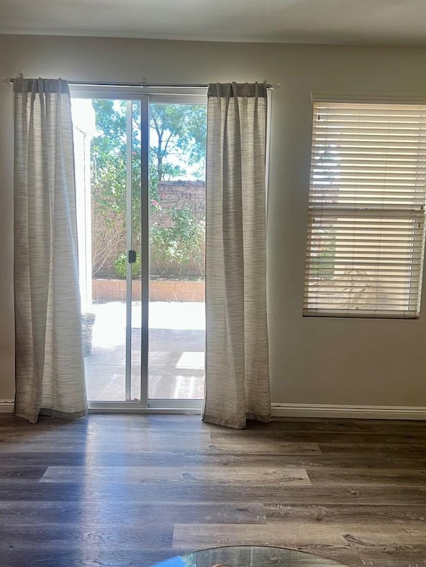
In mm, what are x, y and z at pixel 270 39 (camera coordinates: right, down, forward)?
(387, -1627, 2739)

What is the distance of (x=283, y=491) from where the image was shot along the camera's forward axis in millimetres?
2144

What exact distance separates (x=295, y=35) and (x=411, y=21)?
698mm

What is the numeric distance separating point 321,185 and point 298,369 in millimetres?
1341

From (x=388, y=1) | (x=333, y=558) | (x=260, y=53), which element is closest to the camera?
(x=333, y=558)

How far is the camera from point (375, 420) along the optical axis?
9.91 feet

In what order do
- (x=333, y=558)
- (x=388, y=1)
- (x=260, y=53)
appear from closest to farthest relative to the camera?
1. (x=333, y=558)
2. (x=388, y=1)
3. (x=260, y=53)

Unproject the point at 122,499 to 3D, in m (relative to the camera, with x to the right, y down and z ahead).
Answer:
(-0.45, 1.09, 2.05)

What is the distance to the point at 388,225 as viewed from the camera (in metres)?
2.89

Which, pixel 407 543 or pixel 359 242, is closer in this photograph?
pixel 407 543

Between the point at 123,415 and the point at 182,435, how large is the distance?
21.8 inches

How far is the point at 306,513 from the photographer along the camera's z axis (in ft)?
6.50

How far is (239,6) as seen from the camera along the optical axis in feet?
7.75

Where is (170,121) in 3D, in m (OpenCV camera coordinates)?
(-0.29, -1.13, 2.86)

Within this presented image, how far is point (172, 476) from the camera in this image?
7.40ft

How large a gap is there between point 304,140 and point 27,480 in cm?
269

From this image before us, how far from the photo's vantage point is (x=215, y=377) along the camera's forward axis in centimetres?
287

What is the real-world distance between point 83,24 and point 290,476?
303 cm

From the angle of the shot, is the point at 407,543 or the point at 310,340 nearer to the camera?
the point at 407,543

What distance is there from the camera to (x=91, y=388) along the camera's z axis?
309cm

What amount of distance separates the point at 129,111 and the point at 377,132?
1723 millimetres

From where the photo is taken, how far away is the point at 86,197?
2.93 m
